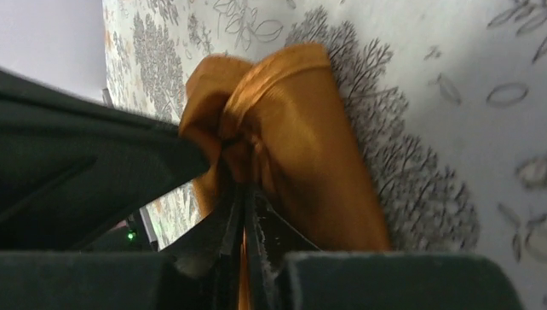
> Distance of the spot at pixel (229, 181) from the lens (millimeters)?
about 133 mm
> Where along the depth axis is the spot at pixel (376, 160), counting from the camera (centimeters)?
about 10.8 cm
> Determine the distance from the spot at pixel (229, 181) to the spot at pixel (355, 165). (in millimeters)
about 47 mm
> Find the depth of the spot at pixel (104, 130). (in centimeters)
about 10.5 cm
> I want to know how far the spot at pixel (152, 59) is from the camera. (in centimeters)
about 30.4 cm
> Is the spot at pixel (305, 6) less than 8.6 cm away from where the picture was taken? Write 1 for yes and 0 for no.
0
